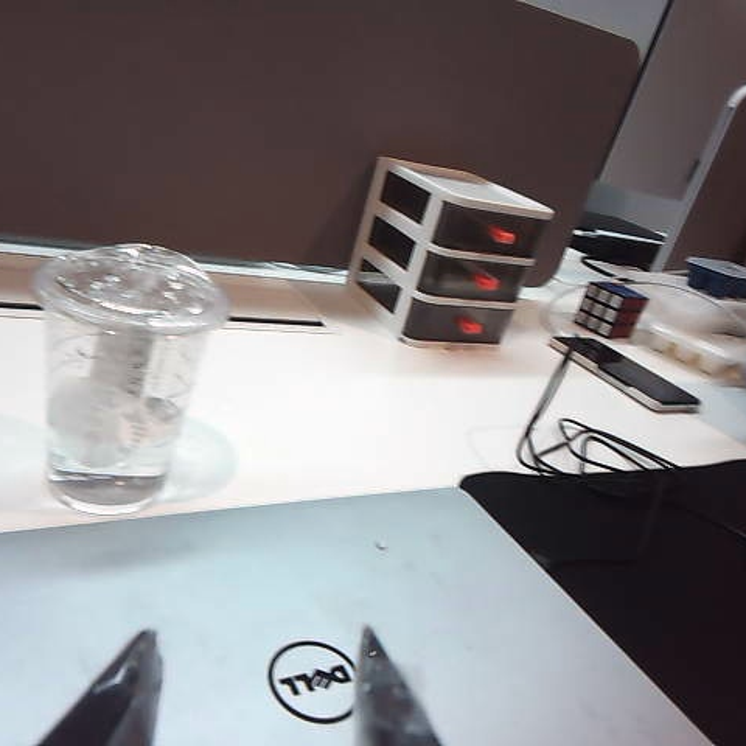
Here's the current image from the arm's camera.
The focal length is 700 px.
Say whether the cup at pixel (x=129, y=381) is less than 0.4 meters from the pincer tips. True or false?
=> True.
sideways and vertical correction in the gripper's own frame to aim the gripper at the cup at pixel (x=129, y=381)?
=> Left: 0.087 meters, down: 0.087 meters.
